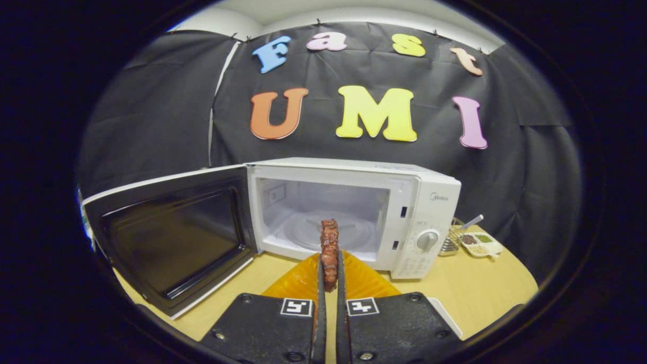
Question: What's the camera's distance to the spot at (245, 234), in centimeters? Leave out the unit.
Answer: 35.1

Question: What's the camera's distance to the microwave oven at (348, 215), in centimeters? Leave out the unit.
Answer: 58.2

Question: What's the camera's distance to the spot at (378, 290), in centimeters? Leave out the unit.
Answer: 7.4

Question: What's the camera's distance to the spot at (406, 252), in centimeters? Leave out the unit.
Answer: 26.2

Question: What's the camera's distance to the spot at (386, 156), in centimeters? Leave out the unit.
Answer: 67.1

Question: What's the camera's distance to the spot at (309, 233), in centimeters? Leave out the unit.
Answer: 45.0

